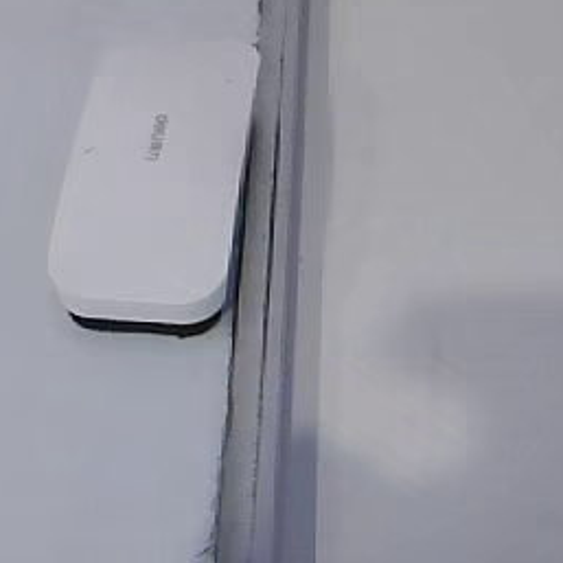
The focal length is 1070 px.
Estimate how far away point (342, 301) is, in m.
0.378
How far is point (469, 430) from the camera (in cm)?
34.6
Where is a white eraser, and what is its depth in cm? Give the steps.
Location: (150, 198)
Endpoints: (66, 168), (240, 192)
Apparent size = sqrt((240 - 66)^2 + (192 - 168)^2) = 176 px
Physical size ≈ 6.2 cm
Distance = focal length * physical size / apparent size = 1070 * 6.2 / 176 = 37.7 cm
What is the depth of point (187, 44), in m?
0.413
